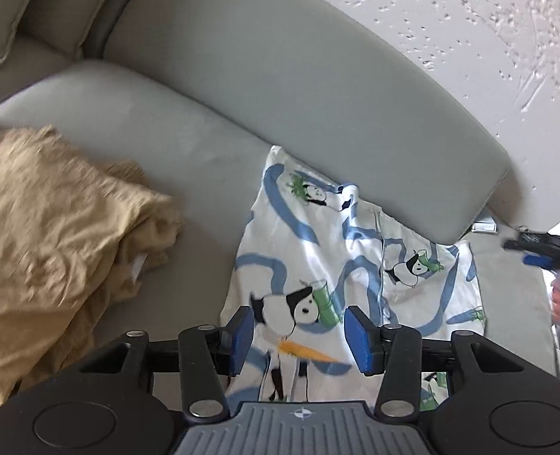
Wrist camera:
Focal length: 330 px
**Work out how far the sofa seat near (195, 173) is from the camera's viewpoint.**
43.2 centimeters

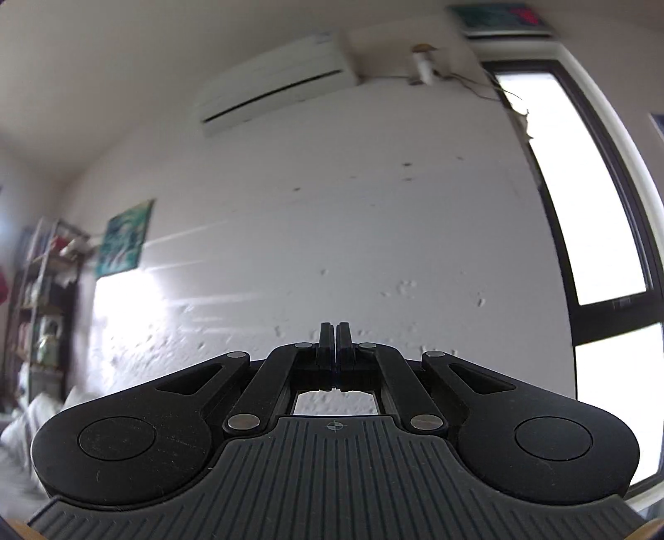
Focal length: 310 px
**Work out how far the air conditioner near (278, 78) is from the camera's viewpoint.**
115.4 centimeters

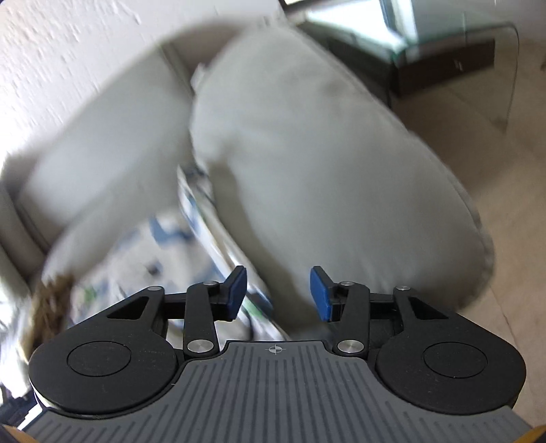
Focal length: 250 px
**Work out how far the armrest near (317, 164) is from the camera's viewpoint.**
22.6 centimeters

